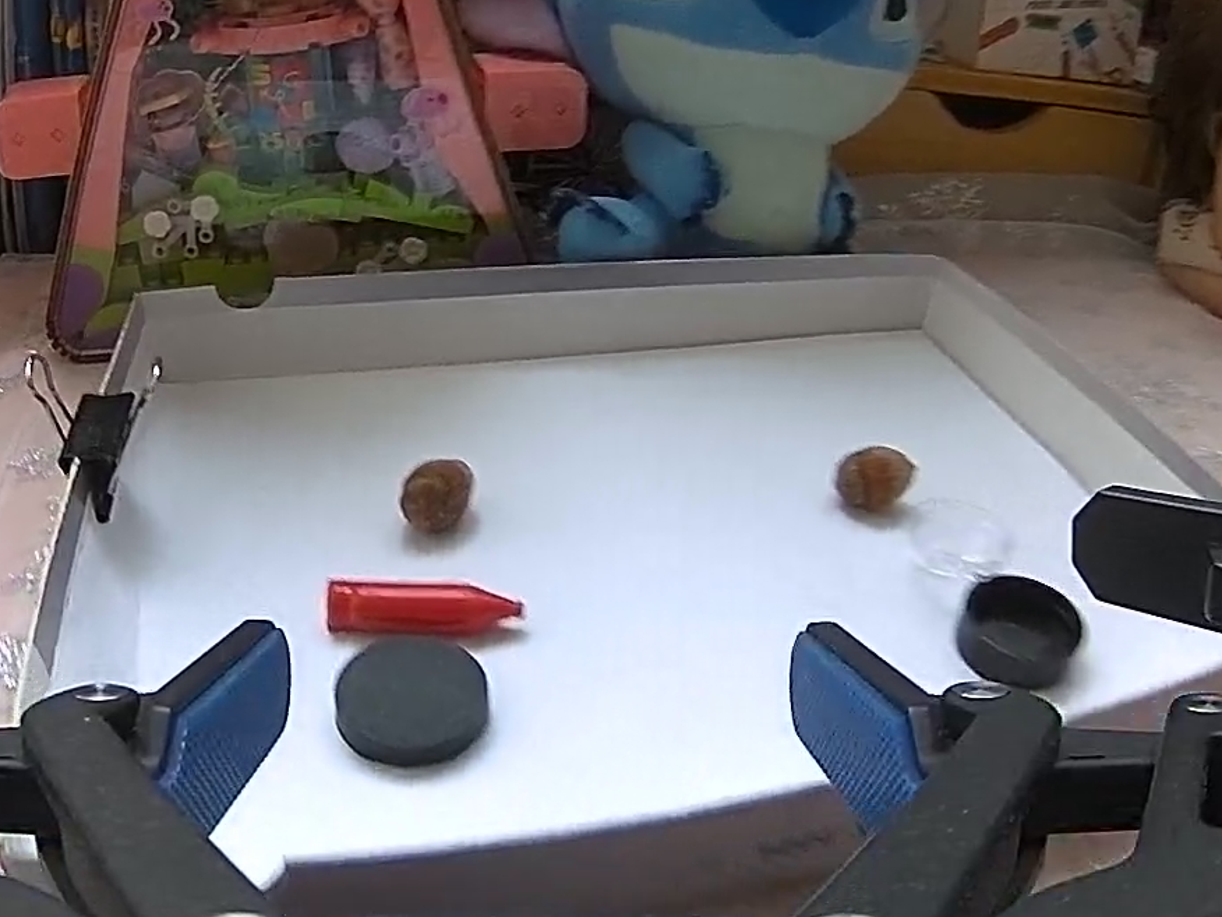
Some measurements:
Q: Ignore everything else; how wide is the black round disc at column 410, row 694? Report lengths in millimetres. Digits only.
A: 32
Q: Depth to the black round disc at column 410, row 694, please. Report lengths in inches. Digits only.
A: 8.4
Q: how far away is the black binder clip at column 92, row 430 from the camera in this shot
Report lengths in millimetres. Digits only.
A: 248
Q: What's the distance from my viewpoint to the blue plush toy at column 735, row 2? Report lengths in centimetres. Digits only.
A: 34.7
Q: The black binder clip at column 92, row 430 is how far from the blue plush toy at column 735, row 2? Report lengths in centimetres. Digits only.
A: 25.4
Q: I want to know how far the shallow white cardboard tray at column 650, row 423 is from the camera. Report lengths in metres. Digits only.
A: 0.328
